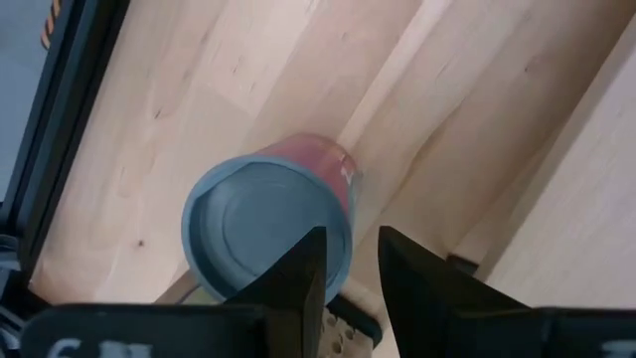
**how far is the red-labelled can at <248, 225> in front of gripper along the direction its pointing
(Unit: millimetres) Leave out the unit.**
9

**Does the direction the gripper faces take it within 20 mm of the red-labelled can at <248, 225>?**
no

